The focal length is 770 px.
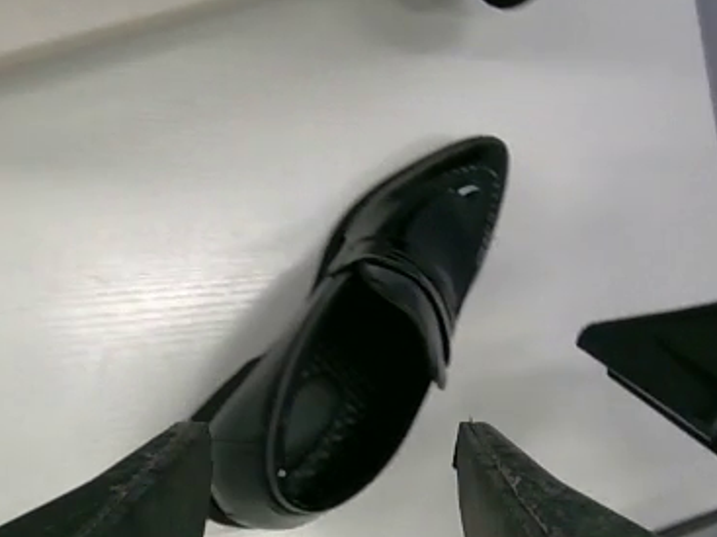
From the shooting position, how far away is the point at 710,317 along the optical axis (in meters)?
0.33

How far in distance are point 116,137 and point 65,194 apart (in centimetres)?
4.4

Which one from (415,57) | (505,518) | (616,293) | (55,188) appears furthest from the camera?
(616,293)

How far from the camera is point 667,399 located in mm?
334

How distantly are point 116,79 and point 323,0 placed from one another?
0.16 meters

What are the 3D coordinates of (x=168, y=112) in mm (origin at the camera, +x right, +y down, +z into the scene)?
(-109, -89, 451)

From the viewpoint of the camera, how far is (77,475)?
38.6 cm

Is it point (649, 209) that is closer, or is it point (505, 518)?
point (505, 518)

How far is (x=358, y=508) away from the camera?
1.519ft

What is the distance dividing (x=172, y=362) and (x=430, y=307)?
0.479 ft

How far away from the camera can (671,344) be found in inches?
13.36

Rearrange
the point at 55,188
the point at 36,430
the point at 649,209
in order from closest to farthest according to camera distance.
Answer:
1. the point at 36,430
2. the point at 55,188
3. the point at 649,209

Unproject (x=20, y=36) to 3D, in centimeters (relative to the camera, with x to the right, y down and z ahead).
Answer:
(-15.1, -10.3, 35.3)

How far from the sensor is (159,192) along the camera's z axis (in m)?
0.44

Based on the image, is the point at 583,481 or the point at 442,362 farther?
the point at 583,481

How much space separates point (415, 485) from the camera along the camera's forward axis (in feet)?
1.60

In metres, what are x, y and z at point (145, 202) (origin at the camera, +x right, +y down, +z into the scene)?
(-0.119, -0.036, 0.434)

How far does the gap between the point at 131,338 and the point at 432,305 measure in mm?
165

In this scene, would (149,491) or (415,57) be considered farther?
(415,57)

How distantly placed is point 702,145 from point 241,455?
0.55 m

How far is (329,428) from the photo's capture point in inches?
16.85

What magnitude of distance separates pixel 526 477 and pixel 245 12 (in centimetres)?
43.6

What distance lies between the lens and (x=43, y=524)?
9.0 cm
